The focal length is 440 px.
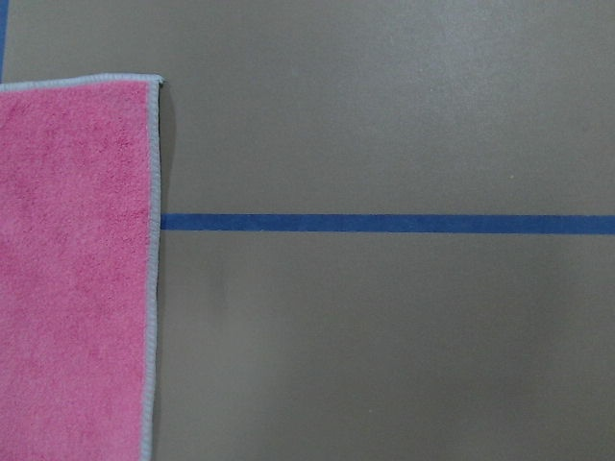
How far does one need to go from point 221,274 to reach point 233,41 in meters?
0.143

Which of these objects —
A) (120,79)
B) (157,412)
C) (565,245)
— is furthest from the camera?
(120,79)

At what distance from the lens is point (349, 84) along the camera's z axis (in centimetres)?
25.9

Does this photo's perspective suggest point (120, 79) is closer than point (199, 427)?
No

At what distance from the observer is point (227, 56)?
27.3 centimetres

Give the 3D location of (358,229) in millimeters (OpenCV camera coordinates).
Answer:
(29, 0, 249)

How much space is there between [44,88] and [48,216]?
86mm

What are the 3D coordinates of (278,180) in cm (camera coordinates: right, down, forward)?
(-1.7, -2.9, 25.9)

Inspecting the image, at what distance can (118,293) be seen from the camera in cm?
26.2

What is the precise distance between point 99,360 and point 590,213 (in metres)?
0.285

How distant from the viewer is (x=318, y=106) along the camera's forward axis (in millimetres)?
261

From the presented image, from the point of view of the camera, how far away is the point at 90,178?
0.276 metres

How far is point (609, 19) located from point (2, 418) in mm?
417

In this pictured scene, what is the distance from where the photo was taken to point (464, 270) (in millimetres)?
239

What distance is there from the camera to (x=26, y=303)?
0.884ft

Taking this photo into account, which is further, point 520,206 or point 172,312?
point 172,312

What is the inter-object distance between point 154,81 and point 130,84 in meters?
0.015

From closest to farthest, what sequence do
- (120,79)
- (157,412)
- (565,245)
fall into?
(565,245) → (157,412) → (120,79)

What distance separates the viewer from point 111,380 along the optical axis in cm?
25.6

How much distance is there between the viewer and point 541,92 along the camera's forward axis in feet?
0.796

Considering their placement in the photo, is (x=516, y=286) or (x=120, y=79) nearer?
(x=516, y=286)

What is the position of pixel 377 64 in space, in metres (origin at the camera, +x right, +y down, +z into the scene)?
(0.040, -0.095, 0.258)

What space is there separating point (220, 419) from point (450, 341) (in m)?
0.134
